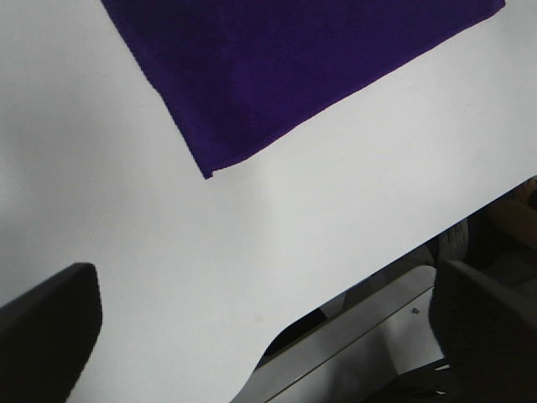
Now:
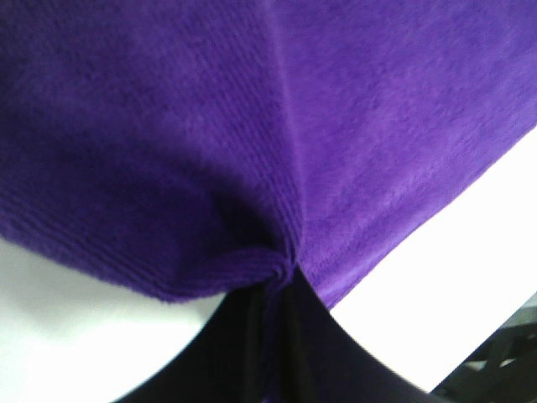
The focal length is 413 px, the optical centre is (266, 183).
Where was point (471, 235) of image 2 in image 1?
[392, 132]
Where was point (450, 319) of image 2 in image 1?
[391, 189]
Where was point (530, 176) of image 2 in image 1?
[425, 108]
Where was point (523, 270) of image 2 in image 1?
[441, 178]
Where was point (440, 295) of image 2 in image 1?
[379, 165]
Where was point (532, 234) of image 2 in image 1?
[439, 151]
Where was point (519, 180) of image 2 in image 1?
[418, 108]
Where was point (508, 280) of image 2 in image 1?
[430, 179]
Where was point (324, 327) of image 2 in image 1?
on the gripper
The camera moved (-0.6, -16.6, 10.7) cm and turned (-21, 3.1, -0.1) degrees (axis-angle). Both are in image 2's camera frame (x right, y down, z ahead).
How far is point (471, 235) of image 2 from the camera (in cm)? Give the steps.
Same point in image 1: (392, 132)
Lens distortion: small
With the camera's turn undone = (392, 132) rotated by (21, -3.1, 0.1) degrees = (382, -34)
Disparity in y = -34 - 235 = -269 px
Pixels from centre = -34 - 183 = -217 px
Depth = (focal length * move down - pixels from centre * move ahead) / disparity = (413 * (-16.6) - (-217) * 10.7) / (-269) = (-6855.8 - (-2321.9)) / (-269) = -4533.9 / (-269) = 16.9 cm
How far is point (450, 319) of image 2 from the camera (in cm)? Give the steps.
Same point in image 1: (391, 189)
Lens distortion: small
With the camera's turn undone = (391, 189) rotated by (21, -3.1, 0.1) degrees = (374, 33)
Disparity in y = 33 - 319 = -286 px
Pixels from centre = 33 - 183 = -150 px
Depth = (focal length * move down - pixels from centre * move ahead) / disparity = (413 * (-16.6) - (-150) * 10.7) / (-286) = (-6855.8 - (-1605)) / (-286) = -5250.8 / (-286) = 18.4 cm
